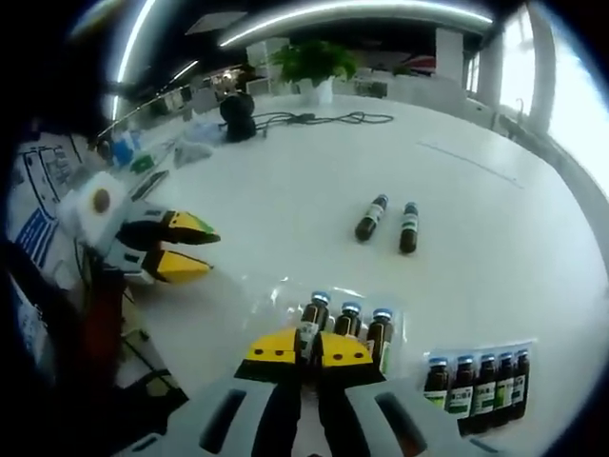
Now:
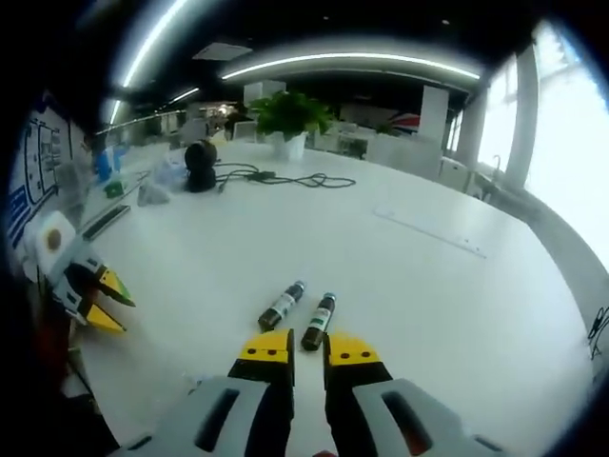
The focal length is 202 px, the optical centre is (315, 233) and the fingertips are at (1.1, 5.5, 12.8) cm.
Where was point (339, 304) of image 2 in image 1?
[418, 213]
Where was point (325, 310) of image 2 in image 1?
[413, 215]
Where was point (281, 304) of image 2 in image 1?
[373, 213]
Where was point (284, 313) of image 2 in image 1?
[377, 221]
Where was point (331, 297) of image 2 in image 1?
[413, 205]
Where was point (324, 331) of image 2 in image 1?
[417, 232]
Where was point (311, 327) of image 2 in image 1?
[405, 229]
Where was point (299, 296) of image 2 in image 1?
[384, 207]
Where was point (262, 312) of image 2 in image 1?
[357, 222]
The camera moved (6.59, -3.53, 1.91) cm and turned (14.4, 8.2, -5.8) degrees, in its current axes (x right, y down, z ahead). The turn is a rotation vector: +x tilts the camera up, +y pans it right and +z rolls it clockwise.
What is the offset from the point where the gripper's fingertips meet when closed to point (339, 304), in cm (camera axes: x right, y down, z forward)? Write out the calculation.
Match in image 1: (418, 213)
Lens distortion: too large to triangulate
Depth by eye ≈ 22.0 cm
Right of the camera ≈ 2.7 cm
Down from the camera ≈ 8.1 cm
Offset = (right, down, depth) - fingertips = (2.7, 8.1, 22.0) - (1.1, 5.5, 12.8) = (1.6, 2.6, 9.2) cm
Between the fingers? no
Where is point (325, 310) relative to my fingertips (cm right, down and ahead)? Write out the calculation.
Match in image 1: (413, 215)
Lens distortion: too large to triangulate
Depth by eye ≈ 19.2 cm
Right of the camera ≈ 1.1 cm
Down from the camera ≈ 7.7 cm
Offset = (right, down, depth) - fingertips = (1.1, 7.7, 19.2) - (1.1, 5.5, 12.8) = (0.0, 2.2, 6.4) cm
Between the fingers? no
